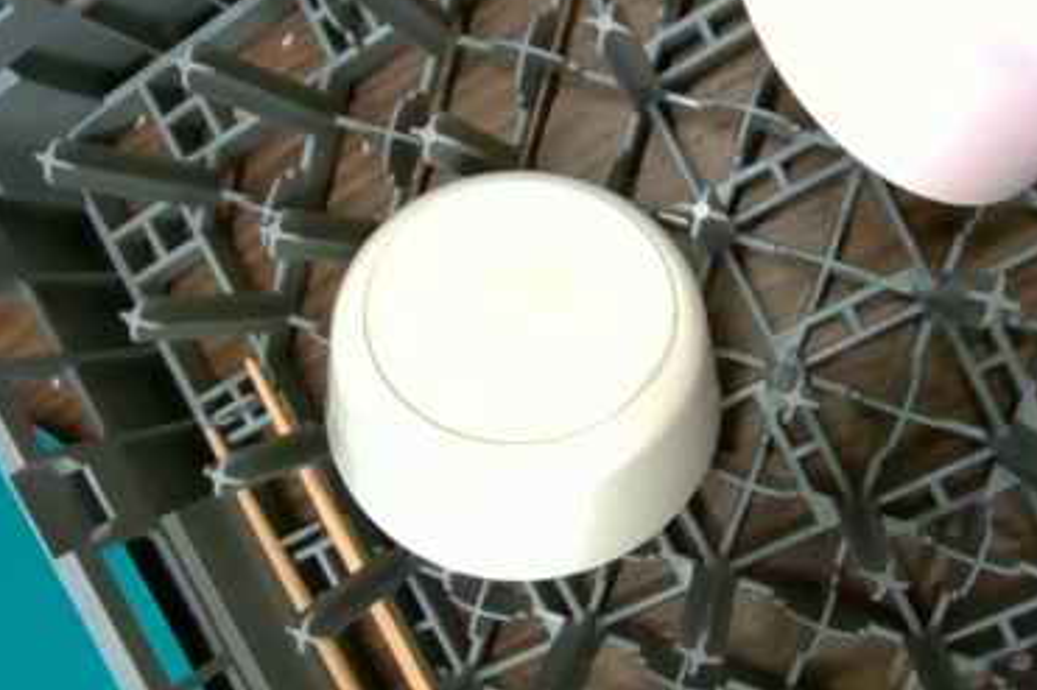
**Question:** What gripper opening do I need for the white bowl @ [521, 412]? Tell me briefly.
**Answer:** Roughly 9.8 centimeters.

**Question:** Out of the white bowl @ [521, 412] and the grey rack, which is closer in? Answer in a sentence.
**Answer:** That's the white bowl.

